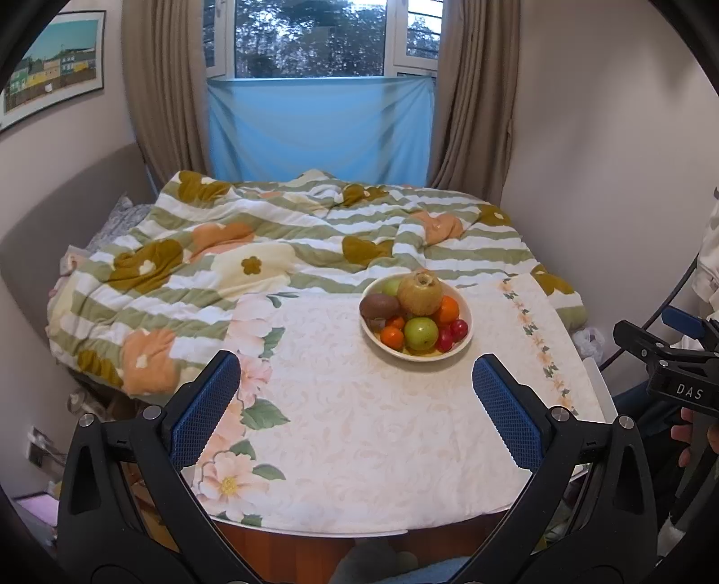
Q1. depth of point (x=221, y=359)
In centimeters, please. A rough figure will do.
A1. Roughly 10cm from the viewpoint.

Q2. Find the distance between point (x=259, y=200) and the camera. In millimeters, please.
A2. Roughly 1008mm from the viewpoint.

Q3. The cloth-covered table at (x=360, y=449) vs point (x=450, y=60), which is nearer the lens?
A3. The cloth-covered table at (x=360, y=449) is closest.

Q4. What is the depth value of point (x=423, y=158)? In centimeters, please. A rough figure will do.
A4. I'd estimate 158cm.

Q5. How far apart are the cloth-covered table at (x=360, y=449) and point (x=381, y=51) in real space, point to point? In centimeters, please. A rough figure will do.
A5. Roughly 169cm.

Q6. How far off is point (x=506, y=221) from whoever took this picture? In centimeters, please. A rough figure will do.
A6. Depth: 118cm.

